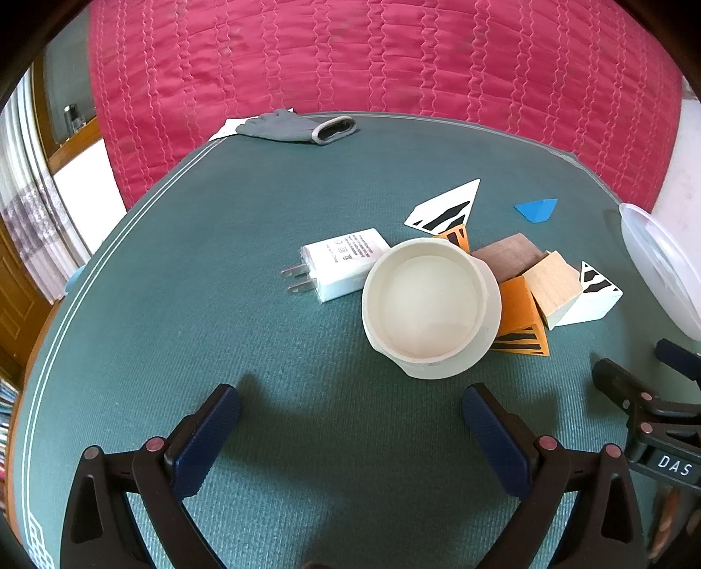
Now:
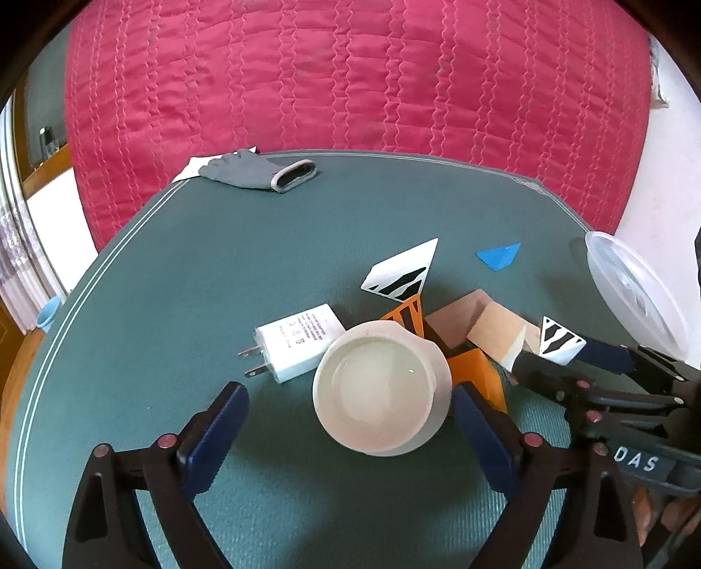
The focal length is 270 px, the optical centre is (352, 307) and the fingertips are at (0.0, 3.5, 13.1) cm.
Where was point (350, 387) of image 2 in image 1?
[400, 295]
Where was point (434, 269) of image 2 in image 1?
[475, 212]
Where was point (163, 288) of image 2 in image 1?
[200, 226]
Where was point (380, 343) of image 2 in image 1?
[431, 257]
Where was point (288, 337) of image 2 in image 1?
[335, 253]
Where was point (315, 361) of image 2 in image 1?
[361, 278]
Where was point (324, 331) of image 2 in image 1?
[372, 250]
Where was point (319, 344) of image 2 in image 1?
[366, 261]
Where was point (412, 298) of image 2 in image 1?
[458, 227]
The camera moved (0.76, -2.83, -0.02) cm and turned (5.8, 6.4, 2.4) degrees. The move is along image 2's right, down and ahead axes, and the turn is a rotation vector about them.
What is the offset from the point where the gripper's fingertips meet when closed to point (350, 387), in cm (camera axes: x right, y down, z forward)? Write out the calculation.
Match in image 1: (400, 295)
Lens distortion: small
Corrected for the turn = (400, 295) rotated by (-5.8, -6.4, -2.4) degrees = (369, 321)
Parallax in y = 321 - 387 = -66 px
Pixels from centre = 321 - 307 = 14 px
Depth = (focal length * move down - pixels from centre * move ahead) / parallax = (270 * (-2.83) - 14 * (-0.02)) / (-66) = (-764.1 - (-0.28)) / (-66) = -763.82 / (-66) = 11.6 cm
Right of the camera ≈ -0.1 cm
Down from the camera ≈ 3.6 cm
Offset = (right, down, depth) - fingertips = (-0.1, 3.6, 11.6) - (0.0, 3.5, 13.1) = (-0.1, 0.1, -1.5) cm
Would the fingertips close on that exact spot? yes
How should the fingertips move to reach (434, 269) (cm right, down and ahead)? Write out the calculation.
Match in image 1: (475, 212)
Lens distortion: too large to triangulate
Estimated depth ≈ 21.4 cm
Right of the camera ≈ 6.7 cm
Down from the camera ≈ -3.1 cm
Offset = (right, down, depth) - fingertips = (6.7, -3.1, 21.4) - (0.0, 3.5, 13.1) = (6.7, -6.6, 8.3) cm
Would the fingertips close on that exact spot? no
